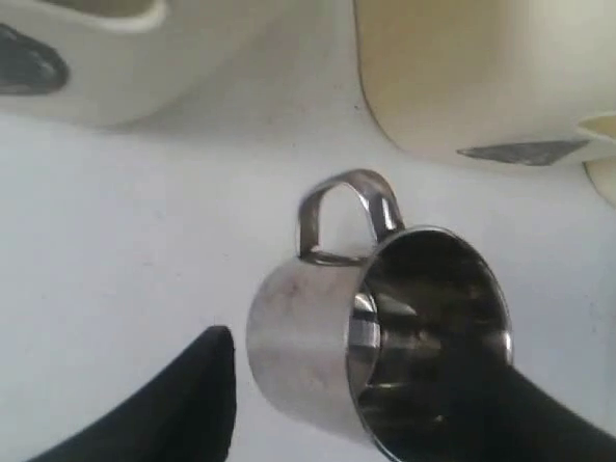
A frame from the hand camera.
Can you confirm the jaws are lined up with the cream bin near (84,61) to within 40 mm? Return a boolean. false
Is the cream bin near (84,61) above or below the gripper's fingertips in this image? The cream bin near (84,61) appears above the gripper's fingertips in the image.
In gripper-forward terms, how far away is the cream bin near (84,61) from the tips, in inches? Looks like 1.8 in.
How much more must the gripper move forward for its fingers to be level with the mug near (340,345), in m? Something like 0.046 m.
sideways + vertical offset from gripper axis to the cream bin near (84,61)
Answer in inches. It's 2.7 in to the left and 2.5 in up.
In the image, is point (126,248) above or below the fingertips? In the image, point (126,248) is above the fingertips.
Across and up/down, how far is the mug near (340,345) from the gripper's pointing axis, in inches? In the gripper frame, pointing the fingers straight at the mug near (340,345) calls for a shift of 0.1 in to the right and 1.0 in down.
